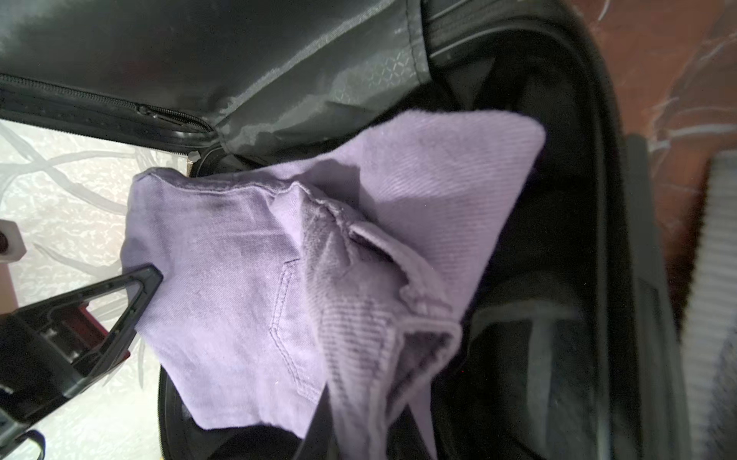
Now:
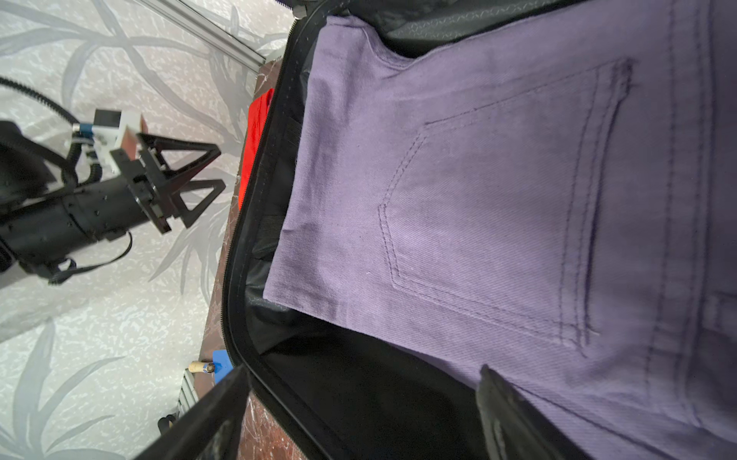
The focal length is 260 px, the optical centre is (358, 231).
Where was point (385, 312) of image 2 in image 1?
[295, 414]
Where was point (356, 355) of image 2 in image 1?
[288, 445]
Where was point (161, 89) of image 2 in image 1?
[89, 198]
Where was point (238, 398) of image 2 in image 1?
on the gripper
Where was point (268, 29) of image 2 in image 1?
hidden
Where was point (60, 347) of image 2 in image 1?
out of view
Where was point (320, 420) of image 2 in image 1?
out of view
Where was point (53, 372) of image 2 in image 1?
out of view
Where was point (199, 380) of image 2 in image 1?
out of view
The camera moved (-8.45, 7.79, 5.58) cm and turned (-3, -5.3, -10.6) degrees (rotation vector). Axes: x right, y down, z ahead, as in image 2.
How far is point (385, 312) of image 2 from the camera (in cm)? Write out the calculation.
Match in image 1: (295, 414)
Lens distortion: small, but non-square pixels can throw off triangulation
Depth ≈ 19.9 cm
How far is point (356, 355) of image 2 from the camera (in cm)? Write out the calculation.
Match in image 1: (288, 445)
Lens distortion: small, but non-square pixels can throw off triangulation
Depth ≈ 24.4 cm
